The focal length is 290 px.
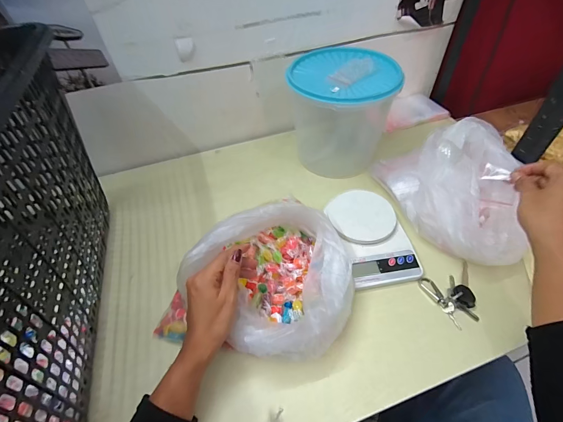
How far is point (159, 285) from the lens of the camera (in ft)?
1.572

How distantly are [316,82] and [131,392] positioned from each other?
0.548 metres

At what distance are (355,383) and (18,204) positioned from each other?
1.386 ft

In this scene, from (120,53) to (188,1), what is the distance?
154mm

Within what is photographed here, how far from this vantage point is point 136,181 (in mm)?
667

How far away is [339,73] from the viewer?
1.741 feet

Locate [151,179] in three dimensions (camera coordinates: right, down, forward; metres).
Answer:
(-0.297, -0.071, 0.665)

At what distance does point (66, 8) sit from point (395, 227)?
0.635 meters

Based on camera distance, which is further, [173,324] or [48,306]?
[173,324]

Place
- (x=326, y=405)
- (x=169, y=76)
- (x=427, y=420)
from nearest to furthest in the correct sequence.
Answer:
1. (x=326, y=405)
2. (x=427, y=420)
3. (x=169, y=76)

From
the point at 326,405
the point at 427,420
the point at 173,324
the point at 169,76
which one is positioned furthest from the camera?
the point at 169,76

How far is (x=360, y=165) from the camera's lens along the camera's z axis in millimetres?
639

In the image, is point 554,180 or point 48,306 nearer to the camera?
point 48,306

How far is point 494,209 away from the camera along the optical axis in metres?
0.501

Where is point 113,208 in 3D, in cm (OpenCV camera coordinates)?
(-34.6, -0.5, 59.7)

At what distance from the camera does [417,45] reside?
2.258 feet

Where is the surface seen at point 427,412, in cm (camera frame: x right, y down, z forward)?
(25.3, 34.9, 50.3)

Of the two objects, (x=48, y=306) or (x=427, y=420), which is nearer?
(x=48, y=306)

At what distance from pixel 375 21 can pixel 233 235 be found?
0.560 metres

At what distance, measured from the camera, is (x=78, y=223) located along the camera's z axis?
39.7 cm

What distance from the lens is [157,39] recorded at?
0.530 m

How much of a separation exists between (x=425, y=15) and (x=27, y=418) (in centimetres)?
90.2

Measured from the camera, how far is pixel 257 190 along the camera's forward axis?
62.3 centimetres
